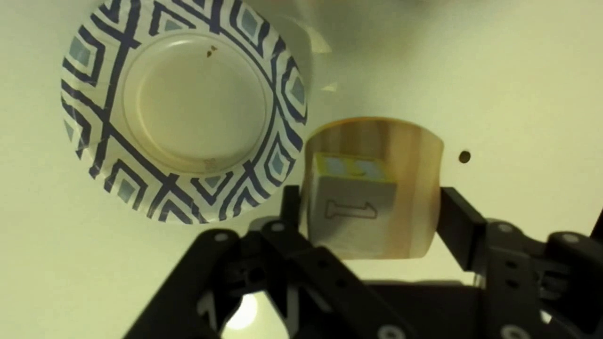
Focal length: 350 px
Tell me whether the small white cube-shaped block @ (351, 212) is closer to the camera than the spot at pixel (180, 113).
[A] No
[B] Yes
B

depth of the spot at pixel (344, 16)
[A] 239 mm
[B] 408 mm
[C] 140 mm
A

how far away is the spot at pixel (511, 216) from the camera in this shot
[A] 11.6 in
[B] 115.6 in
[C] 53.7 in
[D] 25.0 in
A

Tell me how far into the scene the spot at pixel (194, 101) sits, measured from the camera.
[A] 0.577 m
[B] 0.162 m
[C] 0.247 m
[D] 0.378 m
C

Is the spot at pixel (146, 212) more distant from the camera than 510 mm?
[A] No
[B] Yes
A

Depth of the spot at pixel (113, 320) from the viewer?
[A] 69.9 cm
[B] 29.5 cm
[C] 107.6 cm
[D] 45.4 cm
B

